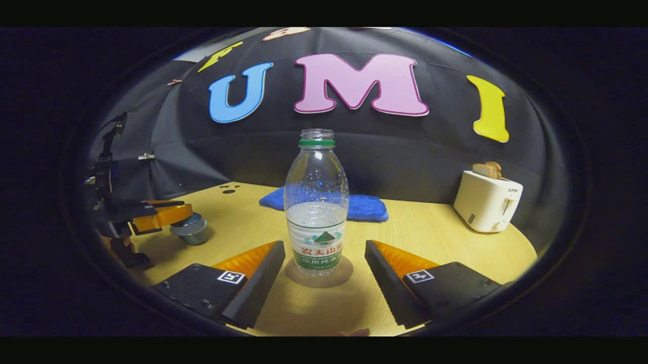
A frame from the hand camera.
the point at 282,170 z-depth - 25 inches.
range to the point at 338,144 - 20 inches.
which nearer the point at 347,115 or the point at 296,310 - The point at 296,310.
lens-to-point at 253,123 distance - 22 inches.
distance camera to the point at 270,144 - 23 inches.
